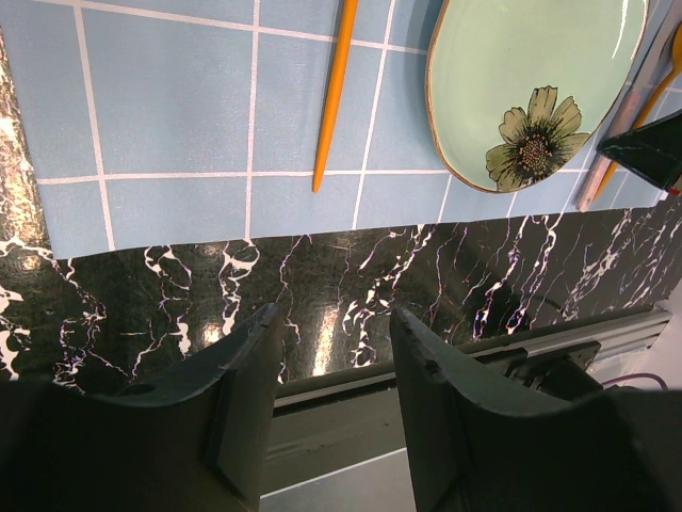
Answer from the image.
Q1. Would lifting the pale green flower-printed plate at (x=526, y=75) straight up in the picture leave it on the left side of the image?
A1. no

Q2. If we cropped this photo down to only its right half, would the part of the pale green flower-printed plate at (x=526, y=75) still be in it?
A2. yes

